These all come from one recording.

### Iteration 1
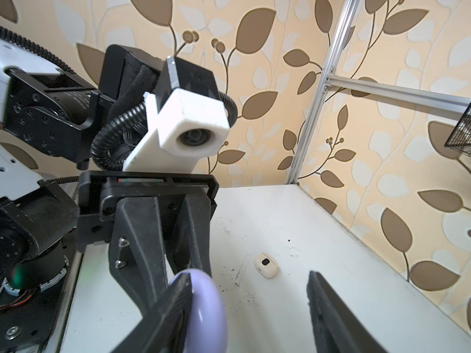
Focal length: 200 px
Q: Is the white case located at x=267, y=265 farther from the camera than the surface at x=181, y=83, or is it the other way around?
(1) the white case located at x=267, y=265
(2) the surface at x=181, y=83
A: (1) the white case located at x=267, y=265
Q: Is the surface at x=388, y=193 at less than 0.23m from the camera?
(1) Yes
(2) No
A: (2) No
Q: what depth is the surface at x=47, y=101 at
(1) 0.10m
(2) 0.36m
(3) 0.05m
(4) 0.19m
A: (4) 0.19m
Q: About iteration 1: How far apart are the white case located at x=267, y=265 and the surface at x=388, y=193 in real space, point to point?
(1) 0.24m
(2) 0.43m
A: (2) 0.43m

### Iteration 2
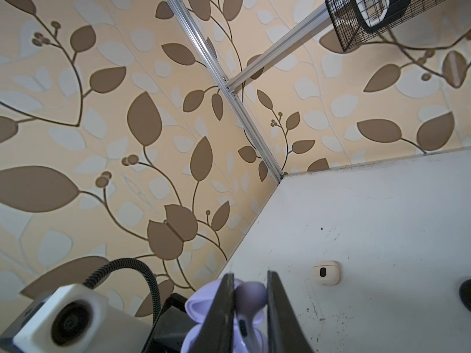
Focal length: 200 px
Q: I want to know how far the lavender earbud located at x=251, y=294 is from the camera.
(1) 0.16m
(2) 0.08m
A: (2) 0.08m
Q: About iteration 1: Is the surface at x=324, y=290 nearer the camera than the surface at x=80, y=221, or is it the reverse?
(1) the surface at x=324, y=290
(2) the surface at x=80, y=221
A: (1) the surface at x=324, y=290

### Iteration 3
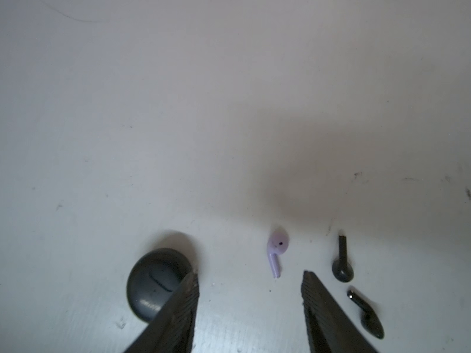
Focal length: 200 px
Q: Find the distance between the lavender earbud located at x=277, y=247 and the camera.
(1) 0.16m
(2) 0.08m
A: (1) 0.16m

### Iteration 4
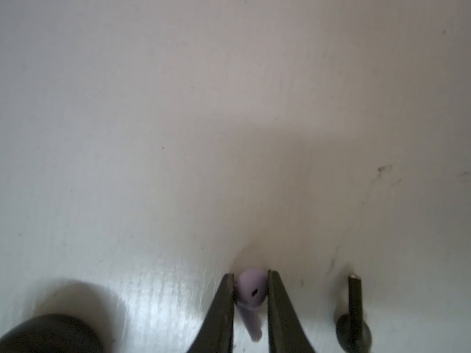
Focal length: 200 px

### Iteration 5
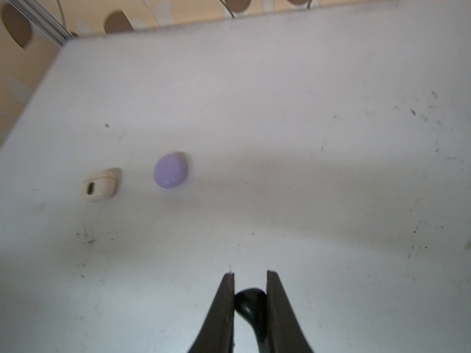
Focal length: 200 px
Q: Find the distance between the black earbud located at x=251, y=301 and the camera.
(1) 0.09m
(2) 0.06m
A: (1) 0.09m
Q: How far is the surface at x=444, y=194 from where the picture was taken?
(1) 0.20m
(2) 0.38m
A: (1) 0.20m
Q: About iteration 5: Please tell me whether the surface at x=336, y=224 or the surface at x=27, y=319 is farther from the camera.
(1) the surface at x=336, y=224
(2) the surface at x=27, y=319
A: (2) the surface at x=27, y=319
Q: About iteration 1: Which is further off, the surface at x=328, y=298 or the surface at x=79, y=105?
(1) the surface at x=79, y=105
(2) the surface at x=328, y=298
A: (1) the surface at x=79, y=105
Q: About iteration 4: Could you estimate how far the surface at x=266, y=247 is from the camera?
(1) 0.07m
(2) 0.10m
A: (2) 0.10m
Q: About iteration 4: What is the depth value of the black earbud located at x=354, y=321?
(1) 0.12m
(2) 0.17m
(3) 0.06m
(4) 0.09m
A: (4) 0.09m
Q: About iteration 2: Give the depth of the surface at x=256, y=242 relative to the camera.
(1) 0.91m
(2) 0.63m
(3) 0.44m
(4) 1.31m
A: (2) 0.63m
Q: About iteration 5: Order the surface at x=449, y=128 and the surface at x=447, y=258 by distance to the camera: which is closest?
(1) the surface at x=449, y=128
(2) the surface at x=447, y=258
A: (2) the surface at x=447, y=258
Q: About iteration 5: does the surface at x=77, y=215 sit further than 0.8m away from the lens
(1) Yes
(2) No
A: (2) No
